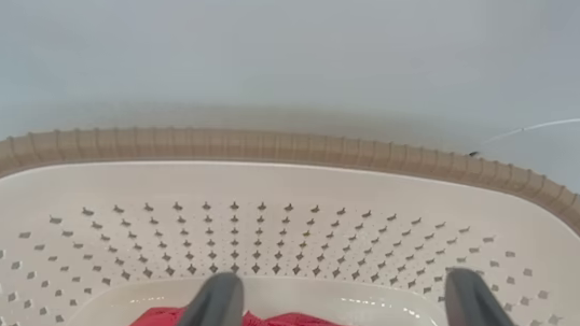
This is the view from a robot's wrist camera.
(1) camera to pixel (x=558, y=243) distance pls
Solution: 0.186 m
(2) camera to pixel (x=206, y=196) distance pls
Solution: 0.227 m
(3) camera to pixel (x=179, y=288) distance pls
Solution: 0.299 m
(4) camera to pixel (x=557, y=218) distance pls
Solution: 0.181 m
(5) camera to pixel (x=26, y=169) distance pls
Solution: 0.208 m
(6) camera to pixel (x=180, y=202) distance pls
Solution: 0.233 m
